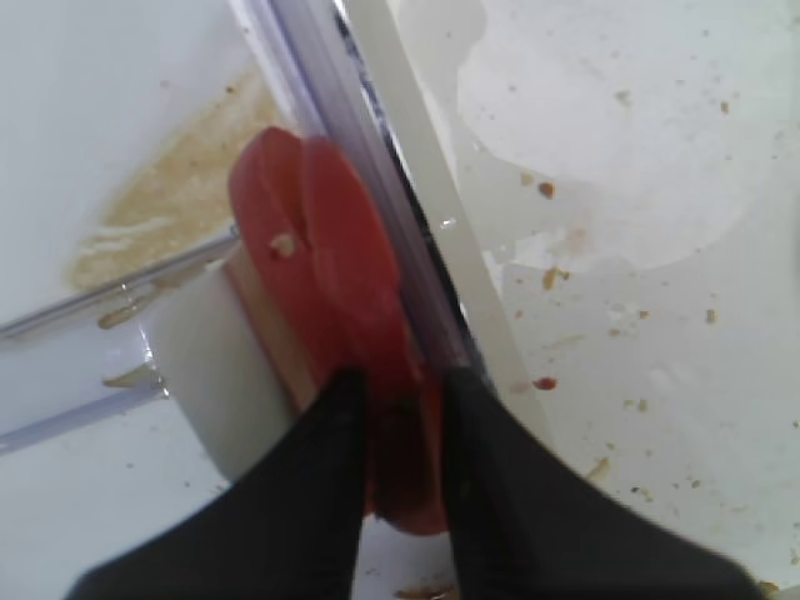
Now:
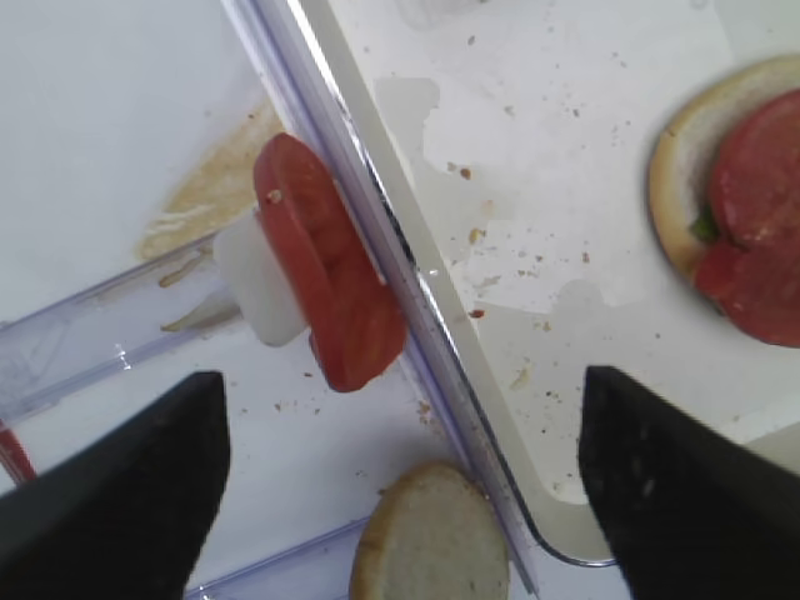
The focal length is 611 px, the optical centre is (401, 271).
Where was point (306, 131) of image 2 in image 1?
[311, 115]
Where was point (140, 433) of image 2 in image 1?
on the gripper
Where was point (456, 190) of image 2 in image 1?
[531, 212]
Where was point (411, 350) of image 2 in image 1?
hidden
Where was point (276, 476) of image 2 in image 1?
hidden
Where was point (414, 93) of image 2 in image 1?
[479, 65]
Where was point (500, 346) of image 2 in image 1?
[574, 428]
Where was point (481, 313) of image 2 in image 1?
[552, 383]
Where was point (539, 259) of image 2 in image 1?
[642, 315]
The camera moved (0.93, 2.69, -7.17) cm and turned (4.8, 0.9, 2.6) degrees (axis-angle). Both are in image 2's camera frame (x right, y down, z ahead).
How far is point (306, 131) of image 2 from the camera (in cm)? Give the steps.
In image 1: (311, 115)
Lens distortion: small
Without the rotation = (311, 115) rotated by (-4.8, -0.9, -2.6) degrees = (297, 173)
Parallax in y = 173 - 131 = 42 px
Pixels from centre = 173 - 271 = -98 px
Depth = (focal length × move down - pixels from centre × move ahead) / parallax = (611 × 2.69 - (-98) × (-7.17)) / 42 = (1643.59 - 702.66) / 42 = 940.93 / 42 = 22.4 cm
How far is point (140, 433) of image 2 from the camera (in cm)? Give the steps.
In image 1: it moves with the camera, so can't triangulate
Depth ≈ 9.1 cm
